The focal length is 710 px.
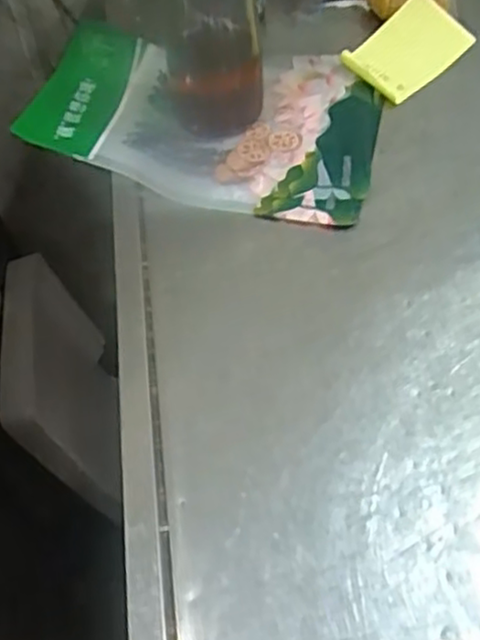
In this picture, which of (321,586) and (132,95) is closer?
(321,586)

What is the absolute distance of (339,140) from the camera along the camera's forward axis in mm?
624

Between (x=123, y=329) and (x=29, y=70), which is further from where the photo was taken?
(x=29, y=70)

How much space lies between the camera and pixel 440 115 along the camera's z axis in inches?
25.69

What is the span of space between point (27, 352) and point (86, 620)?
38.7cm

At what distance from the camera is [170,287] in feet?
1.79

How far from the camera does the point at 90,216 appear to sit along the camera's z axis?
1078 millimetres

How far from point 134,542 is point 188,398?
0.11 metres

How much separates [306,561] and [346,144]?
0.36 m

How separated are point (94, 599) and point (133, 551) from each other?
26.75 inches

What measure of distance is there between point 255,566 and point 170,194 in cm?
31.8

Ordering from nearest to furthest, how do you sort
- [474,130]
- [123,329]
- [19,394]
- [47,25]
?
[123,329], [474,130], [47,25], [19,394]

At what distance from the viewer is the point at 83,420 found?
1.05m

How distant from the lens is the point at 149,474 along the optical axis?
42.5cm

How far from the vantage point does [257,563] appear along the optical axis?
417 millimetres

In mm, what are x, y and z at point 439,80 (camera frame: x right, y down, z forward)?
(187, -225, 672)

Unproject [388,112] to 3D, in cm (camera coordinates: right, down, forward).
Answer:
(13.5, -19.0, 65.2)

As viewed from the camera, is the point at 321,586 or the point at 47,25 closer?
the point at 321,586

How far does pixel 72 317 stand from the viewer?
1.10 m

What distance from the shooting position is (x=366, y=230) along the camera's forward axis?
0.57 meters

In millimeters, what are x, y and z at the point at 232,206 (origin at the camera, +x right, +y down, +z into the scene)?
(-6, -94, 586)

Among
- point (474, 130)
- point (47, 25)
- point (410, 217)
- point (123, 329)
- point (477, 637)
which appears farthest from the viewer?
point (47, 25)

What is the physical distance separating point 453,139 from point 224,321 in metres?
0.28
